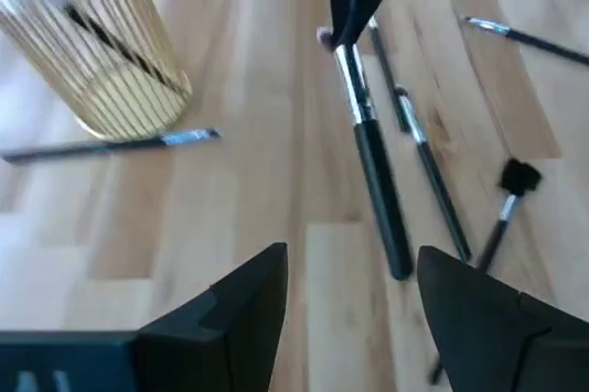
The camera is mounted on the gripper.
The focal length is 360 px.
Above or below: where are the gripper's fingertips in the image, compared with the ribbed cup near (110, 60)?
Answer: Below.
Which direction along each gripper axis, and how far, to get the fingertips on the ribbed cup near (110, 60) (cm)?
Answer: left: 14.8 / up: 6.3 / forward: 14.4
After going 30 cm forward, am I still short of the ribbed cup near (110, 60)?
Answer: No.
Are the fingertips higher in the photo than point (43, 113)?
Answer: No.
